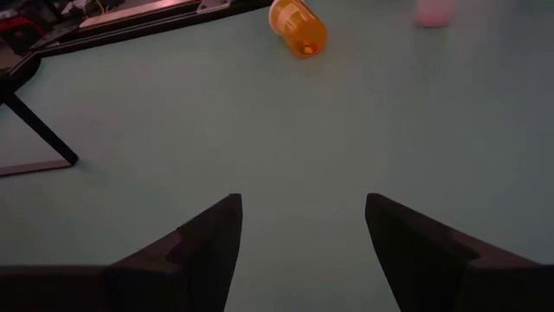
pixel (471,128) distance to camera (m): 0.19
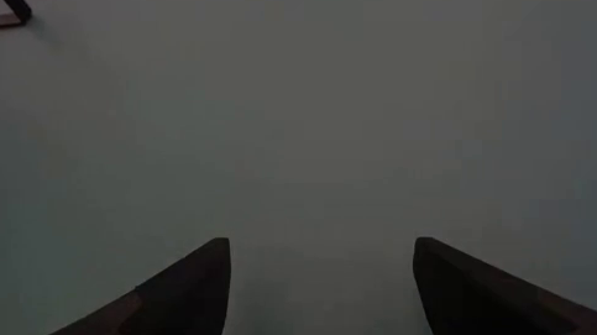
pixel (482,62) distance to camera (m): 0.16
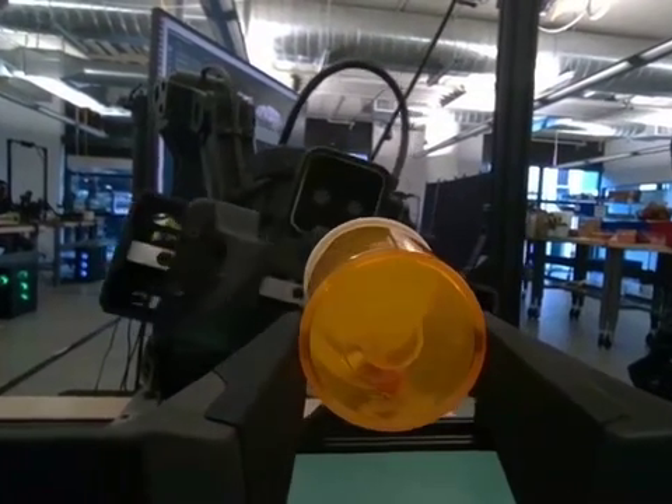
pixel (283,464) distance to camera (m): 0.08
